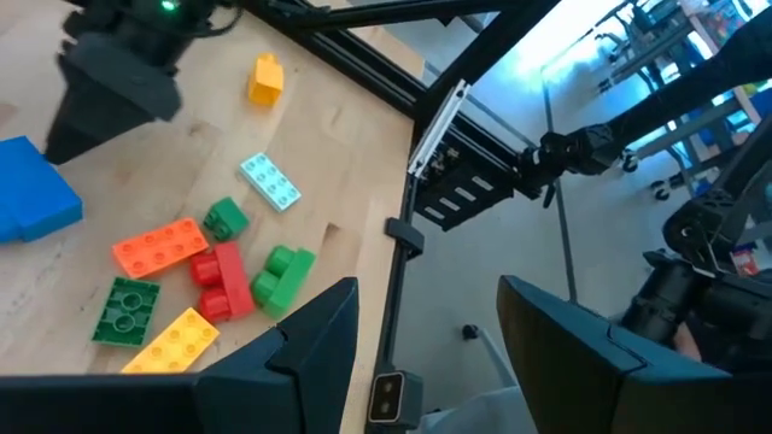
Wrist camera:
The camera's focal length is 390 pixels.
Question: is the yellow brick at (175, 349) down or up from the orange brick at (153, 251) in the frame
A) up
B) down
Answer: B

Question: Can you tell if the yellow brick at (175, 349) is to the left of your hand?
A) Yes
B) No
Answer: A

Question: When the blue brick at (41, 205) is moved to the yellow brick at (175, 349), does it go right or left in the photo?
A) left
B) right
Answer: B

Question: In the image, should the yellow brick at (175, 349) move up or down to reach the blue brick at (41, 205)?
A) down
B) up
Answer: B

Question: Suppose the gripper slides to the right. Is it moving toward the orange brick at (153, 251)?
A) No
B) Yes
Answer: A

